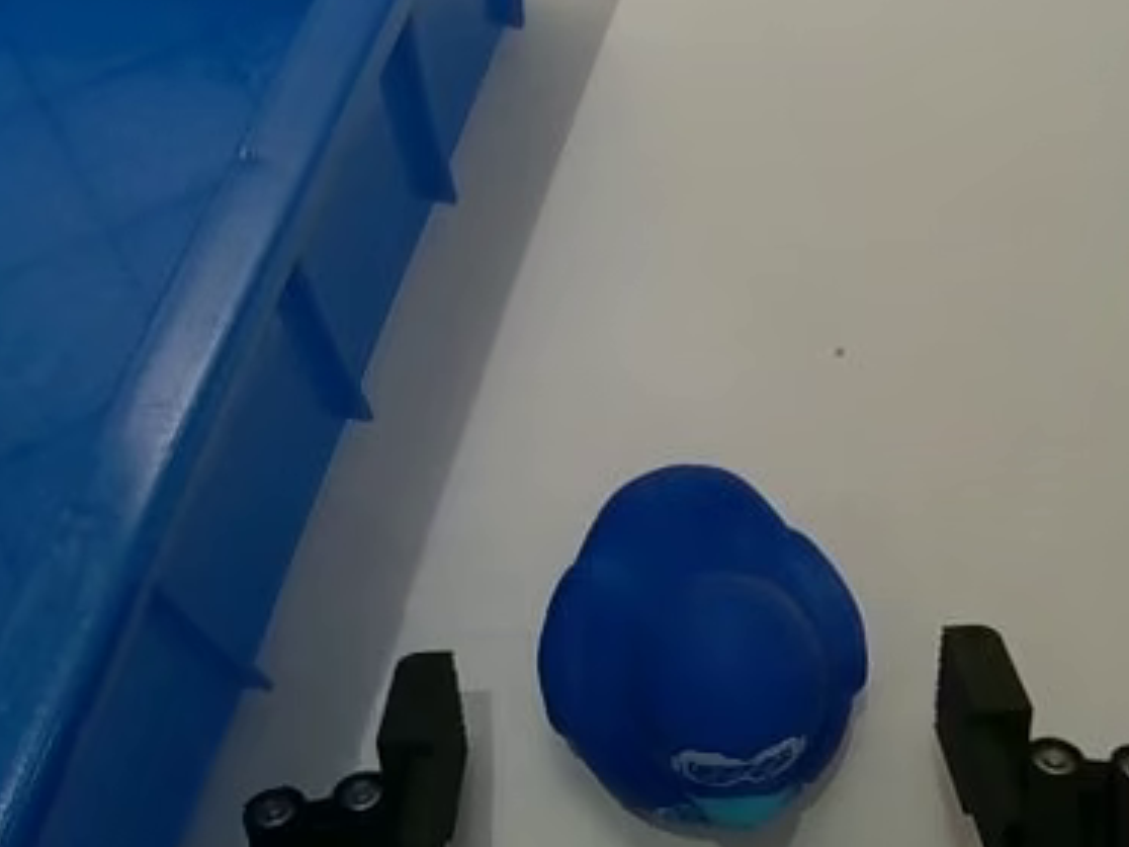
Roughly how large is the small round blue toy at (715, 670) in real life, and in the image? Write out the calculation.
True span ~ 4.6 cm
Edges: (586, 541), (818, 773)
Span in the image = sqrt((818 - 586)**2 + (773 - 541)**2) = 328 px
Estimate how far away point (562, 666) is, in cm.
16.9
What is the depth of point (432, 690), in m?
0.16
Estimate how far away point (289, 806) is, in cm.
14.5
